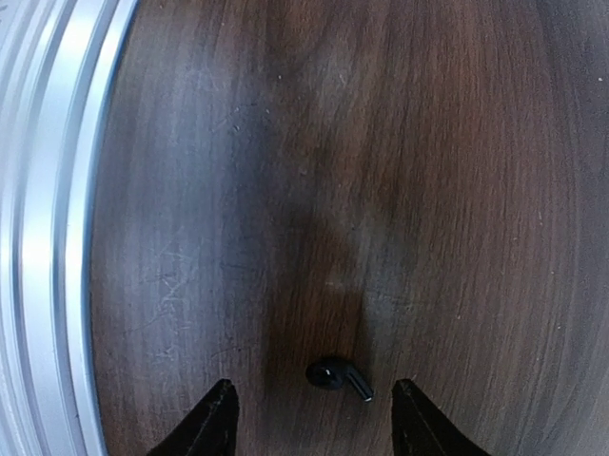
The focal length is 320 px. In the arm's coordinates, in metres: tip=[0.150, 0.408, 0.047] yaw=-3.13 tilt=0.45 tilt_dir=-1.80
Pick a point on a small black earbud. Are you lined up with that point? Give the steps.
Small black earbud: at (326, 374)
Where the gripper would land: (304, 358)
Error right in the image ~ 0.008 m
Error up in the image ~ -0.004 m
Image right, in the arm's axes = (cos(yaw), sin(yaw)) = (cos(-3.13), sin(-3.13)) = (-1.000, -0.012)
Image up, in the arm's axes = (-sin(yaw), cos(yaw)) = (0.012, -1.000)
Move = error right * image right + error up * image up = 0.008 * (-1.000, -0.012) + (-0.004) * (0.012, -1.000) = (-0.008, 0.004) m
Goal = tip + move = (0.150, 0.408) + (-0.008, 0.004) = (0.142, 0.412) m
Distance to move = sqrt((-0.008)**2 + 0.004**2) = 0.009 m
Lined up (within 0.02 m)? 0.009 < 0.02, so yes
